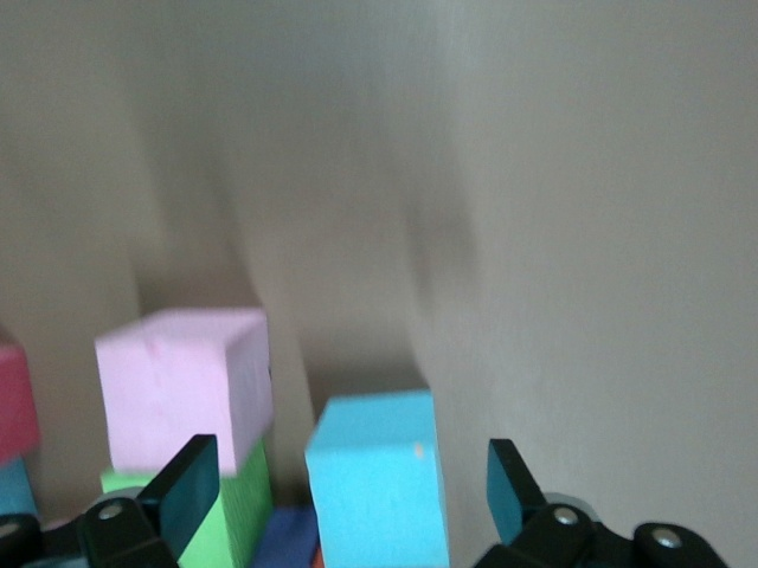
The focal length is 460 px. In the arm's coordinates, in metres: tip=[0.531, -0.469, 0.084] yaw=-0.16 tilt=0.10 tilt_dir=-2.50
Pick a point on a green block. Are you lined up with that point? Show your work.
Green block: pixel (225, 541)
Where the gripper would land: (375, 375)
Error right in the picture ≈ -0.065 m
Error up in the picture ≈ -0.059 m
Picture right, in the arm's axes = (cos(yaw), sin(yaw)) = (cos(-0.16), sin(-0.16)) = (0.987, -0.159)
Picture up, in the arm's axes = (-sin(yaw), cos(yaw)) = (0.159, 0.987)
Move = error right × picture right + error up × picture up = -0.065 × (0.987, -0.159) + (-0.059) × (0.159, 0.987) = (-0.074, -0.048) m
Target = tip + move = (0.531, -0.469) + (-0.074, -0.048) = (0.457, -0.517) m
Distance to move = √((-0.074)² + (-0.048)²) = 0.088 m
Lined up (within 0.02 m)? 0.088 ≥ 0.02, so no
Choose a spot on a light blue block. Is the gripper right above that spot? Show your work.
Light blue block: pixel (372, 454)
Where the gripper would land: (375, 375)
Error right in the picture ≈ 0.004 m
Error up in the picture ≈ -0.014 m
Picture right, in the arm's axes = (cos(yaw), sin(yaw)) = (cos(-0.16), sin(-0.16)) = (0.987, -0.159)
Picture up, in the arm's axes = (-sin(yaw), cos(yaw)) = (0.159, 0.987)
Move = error right × picture right + error up × picture up = 0.004 × (0.987, -0.159) + (-0.014) × (0.159, 0.987) = (0.002, -0.014) m
Target = tip + move = (0.531, -0.469) + (0.002, -0.014) = (0.533, -0.483) m
Distance to move = √(0.002² + (-0.014)²) = 0.014 m
Lined up (within 0.02 m)? 0.014 < 0.02, so yes
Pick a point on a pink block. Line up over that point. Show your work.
Pink block: pixel (182, 372)
Where the gripper would land: (375, 375)
Error right in the picture ≈ -0.077 m
Error up in the picture ≈ 0.022 m
Picture right, in the arm's axes = (cos(yaw), sin(yaw)) = (cos(-0.16), sin(-0.16)) = (0.987, -0.159)
Picture up, in the arm's axes = (-sin(yaw), cos(yaw)) = (0.159, 0.987)
Move = error right × picture right + error up × picture up = -0.077 × (0.987, -0.159) + 0.022 × (0.159, 0.987) = (-0.073, 0.034) m
Target = tip + move = (0.531, -0.469) + (-0.073, 0.034) = (0.458, -0.435) m
Distance to move = √((-0.073)² + 0.034²) = 0.081 m
Lined up to begin with (within 0.02 m)? 0.081 ≥ 0.02, so no
